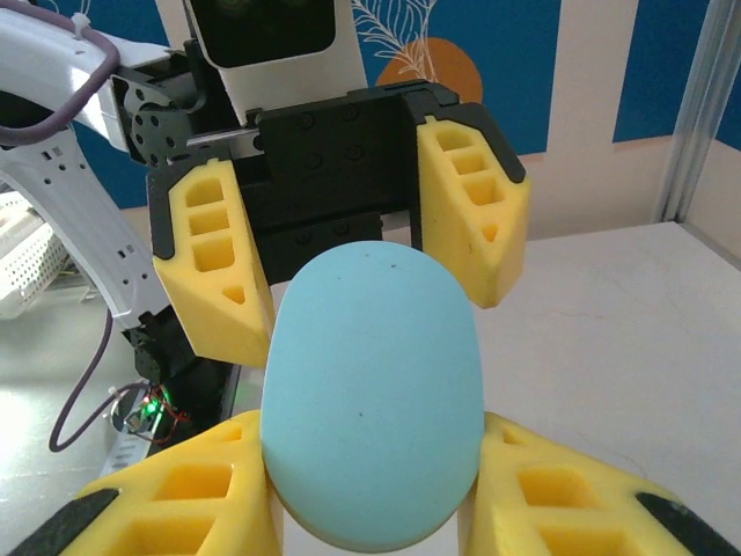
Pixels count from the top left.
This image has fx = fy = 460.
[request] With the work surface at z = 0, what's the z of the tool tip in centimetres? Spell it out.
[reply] thirty-four centimetres
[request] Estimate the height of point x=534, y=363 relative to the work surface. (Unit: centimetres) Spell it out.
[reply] zero centimetres
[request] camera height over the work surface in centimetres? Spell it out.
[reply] forty-two centimetres
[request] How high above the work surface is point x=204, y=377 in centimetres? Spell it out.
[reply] five centimetres
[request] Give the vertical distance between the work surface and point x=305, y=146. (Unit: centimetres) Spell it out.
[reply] thirty-six centimetres
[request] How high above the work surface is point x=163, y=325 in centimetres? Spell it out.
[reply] fourteen centimetres
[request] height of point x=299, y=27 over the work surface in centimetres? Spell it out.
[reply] forty centimetres
